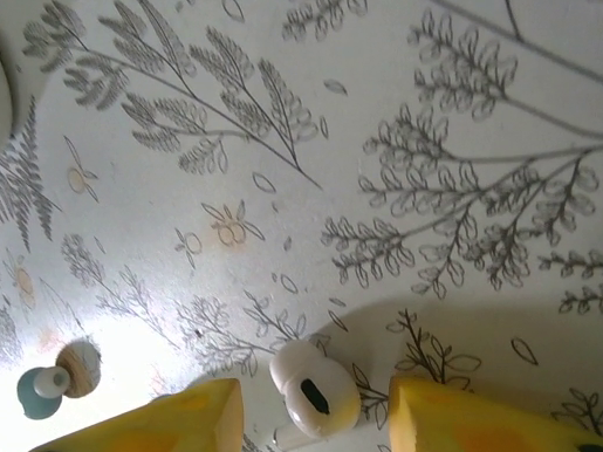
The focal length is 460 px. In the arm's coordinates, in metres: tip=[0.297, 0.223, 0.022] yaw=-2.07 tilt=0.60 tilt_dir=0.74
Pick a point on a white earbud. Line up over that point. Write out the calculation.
White earbud: at (314, 392)
Going straight down, the gripper lands at: (323, 391)
Gap right in the picture ≈ -0.002 m
Gap up in the picture ≈ -0.001 m
Picture right, in the arm's axes = (cos(yaw), sin(yaw)) = (cos(-2.07), sin(-2.07)) = (-0.479, -0.878)
Picture up, in the arm's axes = (-sin(yaw), cos(yaw)) = (0.878, -0.479)
Move = gap right × picture right + gap up × picture up = -0.002 × (-0.479, -0.878) + (-0.001) × (0.878, -0.479) = (0.000, 0.002) m
Target = tip + move = (0.297, 0.223) + (0.000, 0.002) = (0.297, 0.225) m
Distance to move = √(0.000² + 0.002²) = 0.002 m
Lined up before the move (within 0.02 m)? 0.002 < 0.02, so yes
